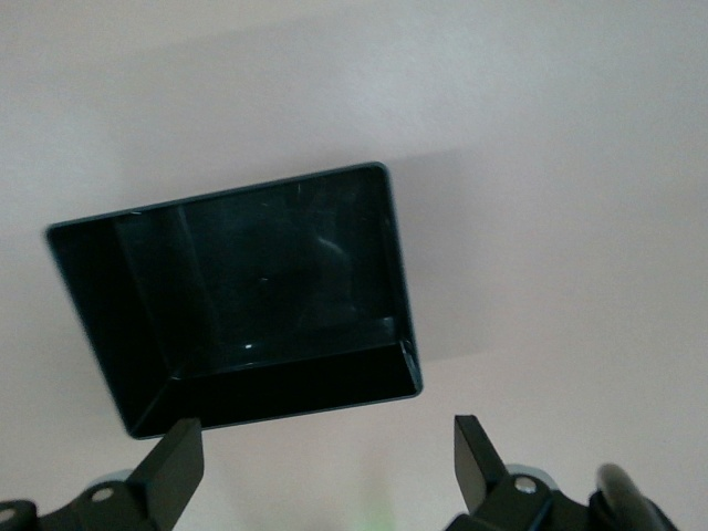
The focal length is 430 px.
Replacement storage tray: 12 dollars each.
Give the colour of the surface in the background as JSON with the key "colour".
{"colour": "white"}
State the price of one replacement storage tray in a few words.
12 dollars
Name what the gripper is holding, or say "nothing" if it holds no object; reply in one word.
Nothing
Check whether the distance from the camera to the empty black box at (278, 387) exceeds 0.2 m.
Yes
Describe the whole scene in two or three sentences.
An empty black rectangular container with raised sides sits at a tilt on a plain, pale surface. Two dark gripper fingers reach in from the bottom edge of the view. The rest of the surface is bare apart from soft shadows and faint reflections.
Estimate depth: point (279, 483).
0.601 m
